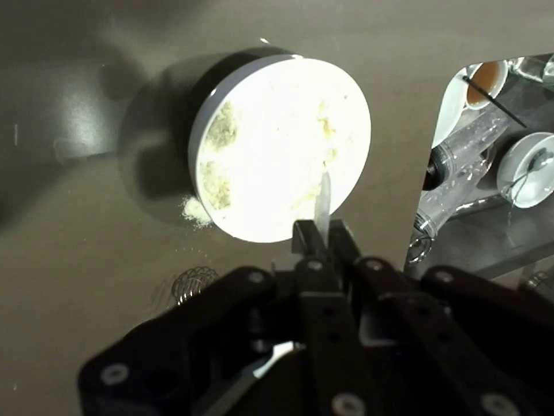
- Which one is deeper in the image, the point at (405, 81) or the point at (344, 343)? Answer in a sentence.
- Given the point at (344, 343) and the point at (405, 81), the farther one from the lens is the point at (405, 81).
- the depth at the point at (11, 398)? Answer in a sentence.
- The point at (11, 398) appears at a camera distance of 41.2 cm.
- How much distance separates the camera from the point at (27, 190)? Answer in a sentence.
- Looking through the camera, the point at (27, 190) is about 32.8 cm away.
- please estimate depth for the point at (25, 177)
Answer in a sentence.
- The distance from the camera to the point at (25, 177) is 32.3 cm.
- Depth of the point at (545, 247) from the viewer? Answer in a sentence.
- Relative to the camera, the point at (545, 247) sits at a depth of 95.0 cm.
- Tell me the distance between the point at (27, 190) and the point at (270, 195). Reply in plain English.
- Straight-line distance, the point at (27, 190) to the point at (270, 195): 19.9 cm.
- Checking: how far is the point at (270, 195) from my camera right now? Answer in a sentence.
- The z-distance from the camera to the point at (270, 195) is 36.3 cm.
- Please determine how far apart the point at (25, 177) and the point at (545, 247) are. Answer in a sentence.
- The 3D distance between the point at (25, 177) and the point at (545, 247) comes to 99.9 cm.
